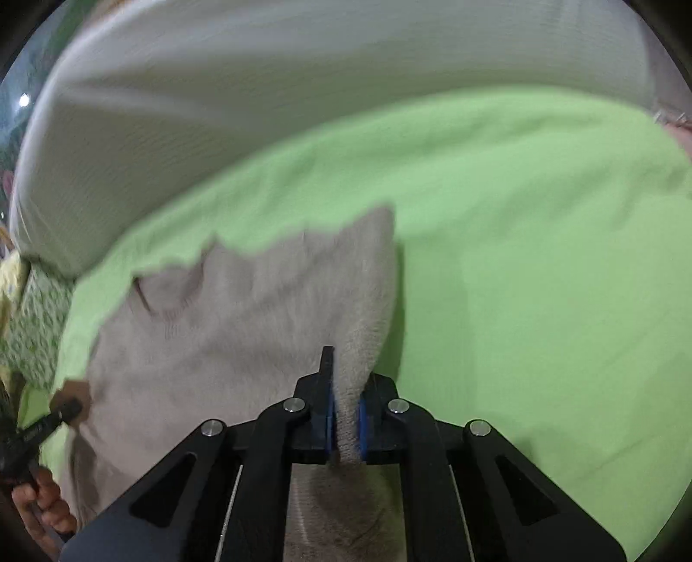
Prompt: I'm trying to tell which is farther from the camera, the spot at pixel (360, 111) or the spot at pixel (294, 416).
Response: spot at pixel (360, 111)

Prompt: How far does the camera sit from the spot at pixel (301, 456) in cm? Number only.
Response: 6.3

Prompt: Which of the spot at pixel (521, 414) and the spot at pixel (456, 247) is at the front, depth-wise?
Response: spot at pixel (521, 414)

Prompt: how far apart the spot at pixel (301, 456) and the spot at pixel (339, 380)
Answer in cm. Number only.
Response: 3.3

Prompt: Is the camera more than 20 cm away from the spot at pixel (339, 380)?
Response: No

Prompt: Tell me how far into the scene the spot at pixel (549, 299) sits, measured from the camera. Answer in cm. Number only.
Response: 10.4

